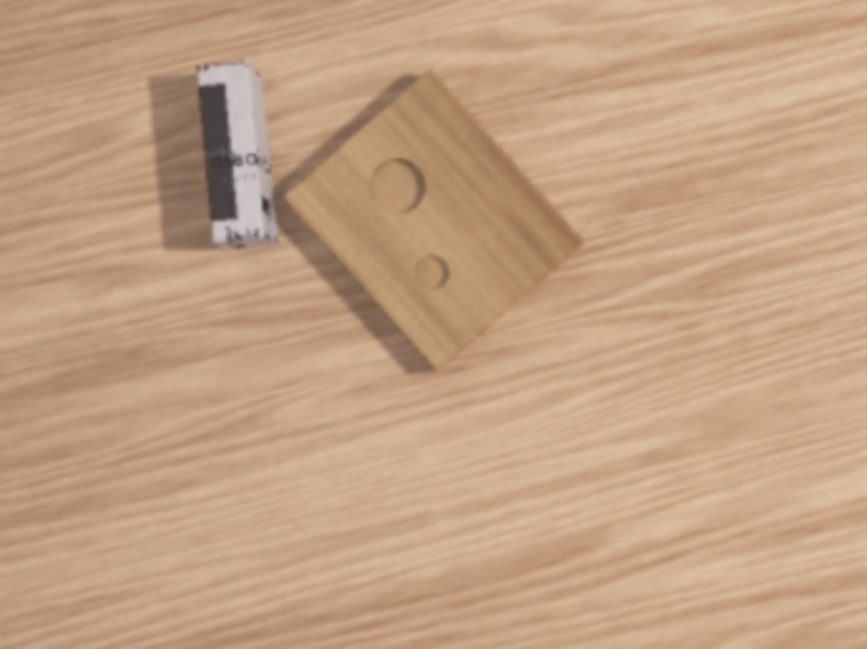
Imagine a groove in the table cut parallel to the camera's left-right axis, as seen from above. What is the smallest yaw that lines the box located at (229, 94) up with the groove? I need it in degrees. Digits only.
84
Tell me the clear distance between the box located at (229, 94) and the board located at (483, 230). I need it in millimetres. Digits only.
5
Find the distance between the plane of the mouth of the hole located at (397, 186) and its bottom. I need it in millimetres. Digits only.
4
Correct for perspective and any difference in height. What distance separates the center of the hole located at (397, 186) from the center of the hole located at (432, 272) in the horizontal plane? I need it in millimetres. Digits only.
30
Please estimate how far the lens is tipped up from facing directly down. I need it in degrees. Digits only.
6
